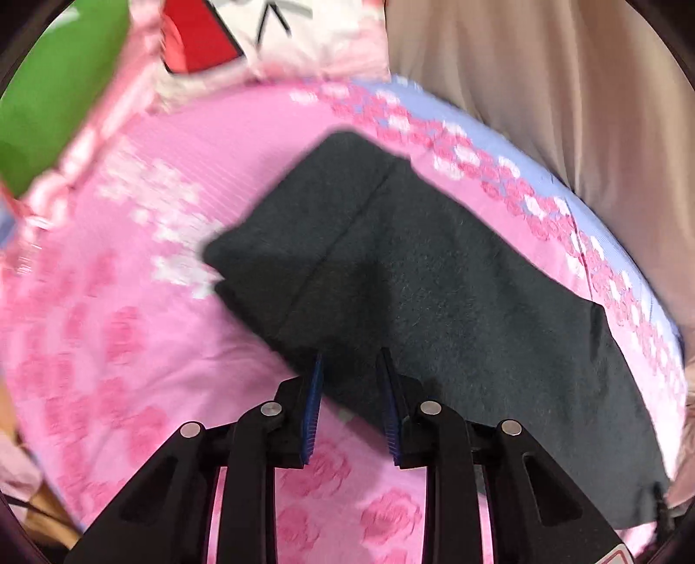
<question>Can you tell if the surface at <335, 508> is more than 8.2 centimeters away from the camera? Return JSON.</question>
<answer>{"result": true}</answer>
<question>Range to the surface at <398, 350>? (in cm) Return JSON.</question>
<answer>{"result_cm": 13.8}</answer>
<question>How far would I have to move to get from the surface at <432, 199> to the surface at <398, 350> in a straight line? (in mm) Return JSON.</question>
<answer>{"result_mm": 107}</answer>
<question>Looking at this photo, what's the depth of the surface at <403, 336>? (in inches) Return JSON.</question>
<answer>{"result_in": 5.5}</answer>
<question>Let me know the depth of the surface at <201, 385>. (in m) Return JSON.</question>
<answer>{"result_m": 0.129}</answer>
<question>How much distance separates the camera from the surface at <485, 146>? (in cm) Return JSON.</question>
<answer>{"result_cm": 30.9}</answer>
